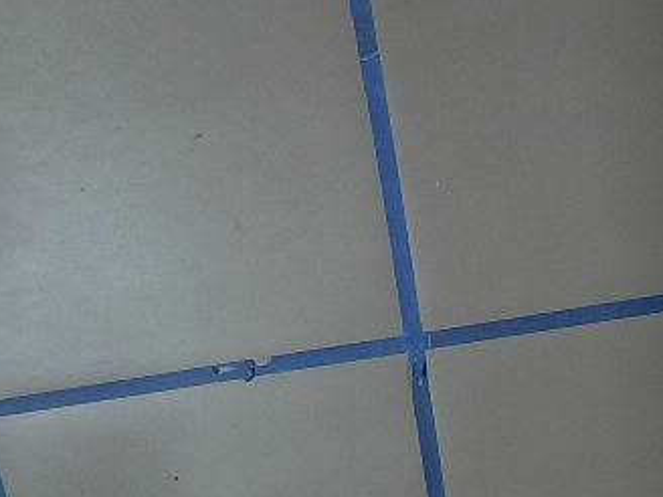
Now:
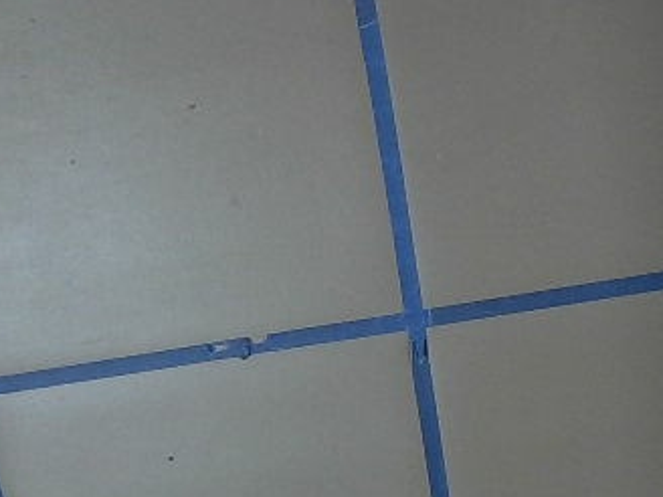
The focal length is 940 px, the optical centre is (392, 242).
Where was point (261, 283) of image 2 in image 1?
[265, 307]
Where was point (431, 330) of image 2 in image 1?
[430, 352]
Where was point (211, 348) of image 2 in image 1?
[215, 370]
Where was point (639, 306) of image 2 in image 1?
[633, 329]
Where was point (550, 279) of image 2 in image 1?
[546, 303]
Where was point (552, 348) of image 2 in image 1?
[548, 370]
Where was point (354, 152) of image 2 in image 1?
[355, 180]
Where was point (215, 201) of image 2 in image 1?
[220, 227]
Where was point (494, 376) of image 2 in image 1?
[491, 398]
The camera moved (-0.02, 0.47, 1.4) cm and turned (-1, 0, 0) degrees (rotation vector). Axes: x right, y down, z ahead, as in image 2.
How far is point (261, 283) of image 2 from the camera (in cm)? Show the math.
Match in image 1: (265, 307)
Lens distortion: small
Without the rotation = (265, 307) rotated by (1, 0, 0) degrees = (265, 291)
Shift in y = 291 - 283 = 8 px, too small to triangulate
Depth ≈ 49.4 cm
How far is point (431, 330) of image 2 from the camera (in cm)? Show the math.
Match in image 1: (430, 352)
Lens distortion: small
Without the rotation = (430, 352) rotated by (1, 0, 0) degrees = (430, 335)
Shift in y = 335 - 330 = 5 px, too small to triangulate
Depth ≈ 50.3 cm
